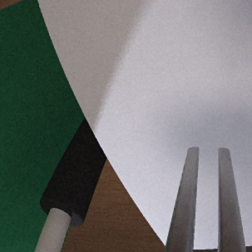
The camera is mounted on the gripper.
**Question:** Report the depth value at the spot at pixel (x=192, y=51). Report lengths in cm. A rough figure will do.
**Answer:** Looking through the camera, the spot at pixel (x=192, y=51) is about 19 centimeters away.

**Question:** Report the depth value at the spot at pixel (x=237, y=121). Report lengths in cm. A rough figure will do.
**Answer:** Looking through the camera, the spot at pixel (x=237, y=121) is about 22 centimeters away.

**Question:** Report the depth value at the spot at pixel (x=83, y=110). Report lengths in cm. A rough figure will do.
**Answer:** Looking through the camera, the spot at pixel (x=83, y=110) is about 26 centimeters away.

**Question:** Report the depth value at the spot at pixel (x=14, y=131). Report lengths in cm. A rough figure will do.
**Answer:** Looking through the camera, the spot at pixel (x=14, y=131) is about 51 centimeters away.

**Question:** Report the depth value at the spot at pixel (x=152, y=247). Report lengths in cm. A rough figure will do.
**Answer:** Looking through the camera, the spot at pixel (x=152, y=247) is about 249 centimeters away.

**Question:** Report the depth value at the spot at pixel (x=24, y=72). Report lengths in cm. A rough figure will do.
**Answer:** Looking through the camera, the spot at pixel (x=24, y=72) is about 55 centimeters away.

